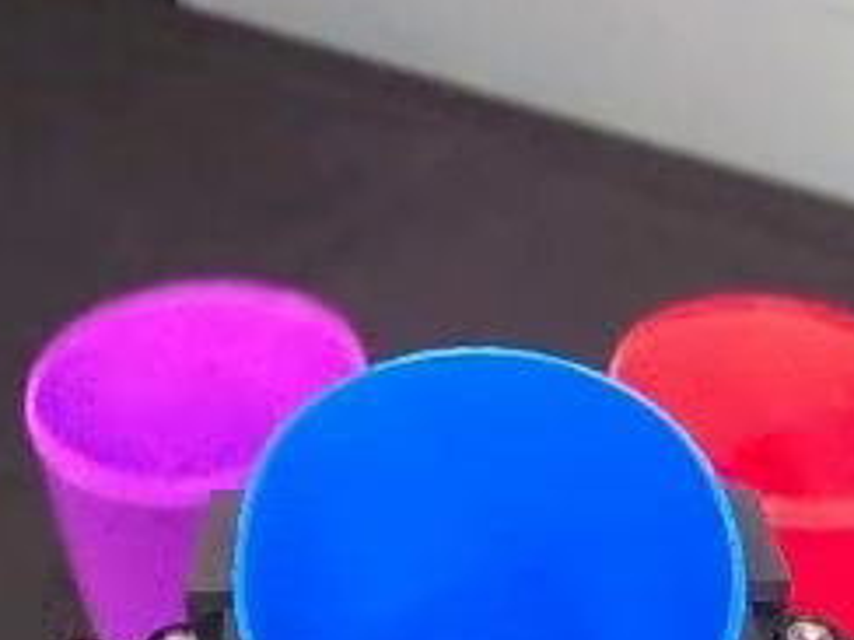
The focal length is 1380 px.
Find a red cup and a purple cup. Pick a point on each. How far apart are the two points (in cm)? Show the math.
Red cup: pixel (810, 403), depth ≈ 28.6 cm
Purple cup: pixel (162, 393), depth ≈ 29.1 cm
Difference in the image plane ≈ 13.5 cm
Depth difference = 29.1 − 28.6 = 0.5 cm
Distance = √(difference in the image plane² + depth difference²) = √(13.5² + 0.5²) = 13.5 cm
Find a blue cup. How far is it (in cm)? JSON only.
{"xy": [491, 554], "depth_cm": 18.5}
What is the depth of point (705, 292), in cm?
43.8
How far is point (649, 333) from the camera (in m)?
0.275
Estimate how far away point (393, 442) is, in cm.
17.9
